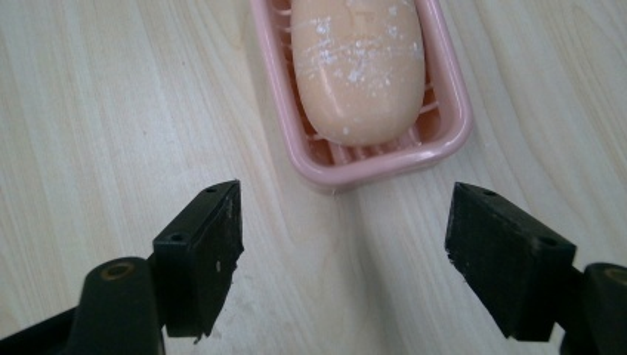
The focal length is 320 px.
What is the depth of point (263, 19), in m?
0.151
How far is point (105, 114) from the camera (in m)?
0.184
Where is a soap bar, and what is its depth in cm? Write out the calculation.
Location: (358, 51)
Edges: (296, 73), (423, 73)
Size in pixels = 423 - 296 = 127 px
True size: about 5.5 cm
Distance from the camera = focal length * true size / size in pixels = 320 * 5.5 / 127 = 13.9 cm
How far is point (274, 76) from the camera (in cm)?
14.8
